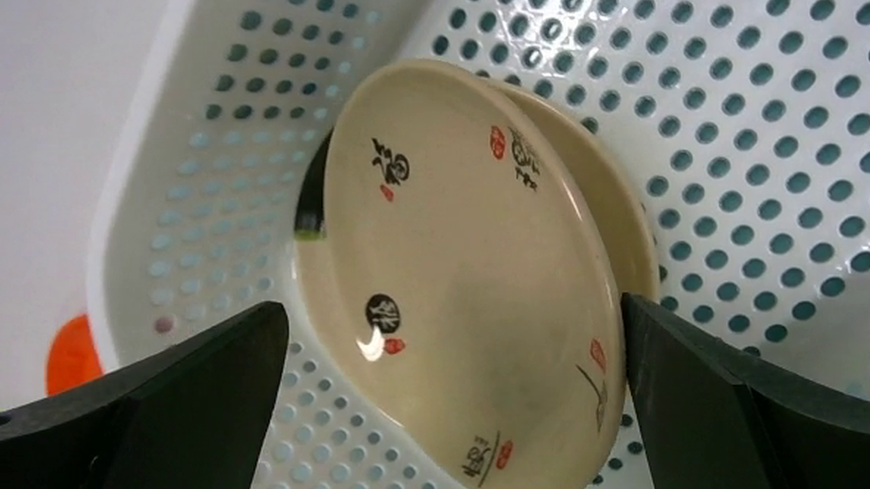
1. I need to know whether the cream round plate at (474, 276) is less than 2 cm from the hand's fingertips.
no
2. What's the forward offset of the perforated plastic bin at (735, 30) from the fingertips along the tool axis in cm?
8.7
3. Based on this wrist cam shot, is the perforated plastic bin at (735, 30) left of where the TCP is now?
no
